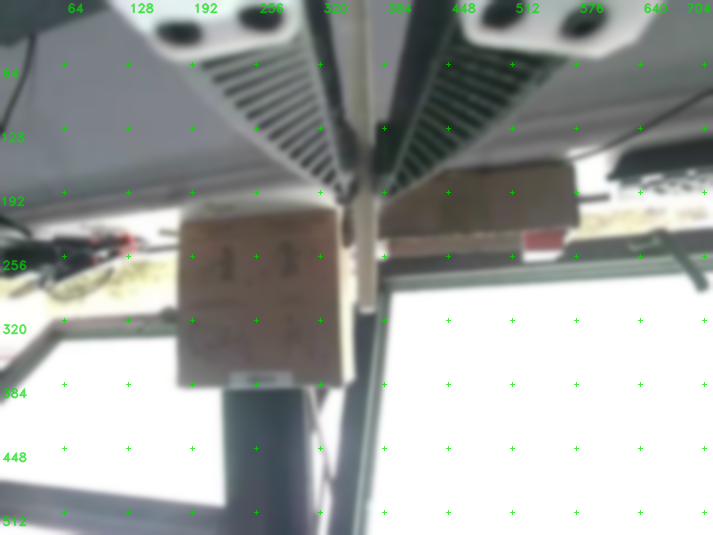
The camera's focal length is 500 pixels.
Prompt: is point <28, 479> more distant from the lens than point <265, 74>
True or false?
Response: True.

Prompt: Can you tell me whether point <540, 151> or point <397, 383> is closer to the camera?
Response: point <540, 151>

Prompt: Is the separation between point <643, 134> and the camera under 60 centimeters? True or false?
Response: True.

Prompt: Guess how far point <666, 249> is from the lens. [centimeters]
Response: 68.8

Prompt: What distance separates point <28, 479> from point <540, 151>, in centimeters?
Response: 117.2

